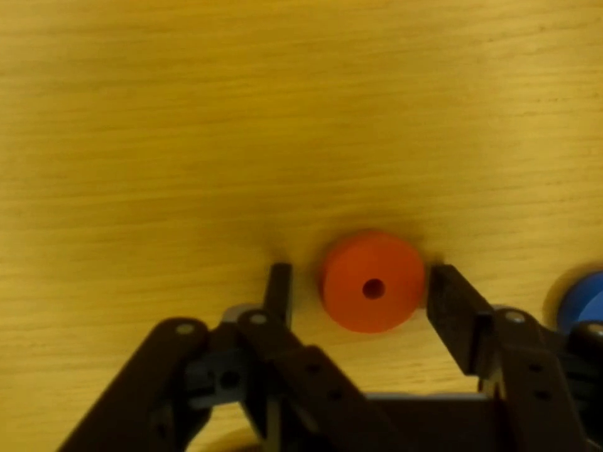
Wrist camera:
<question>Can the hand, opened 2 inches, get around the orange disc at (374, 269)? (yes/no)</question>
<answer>Yes</answer>
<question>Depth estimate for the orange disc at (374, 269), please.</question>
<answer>Approx. 6 inches</answer>
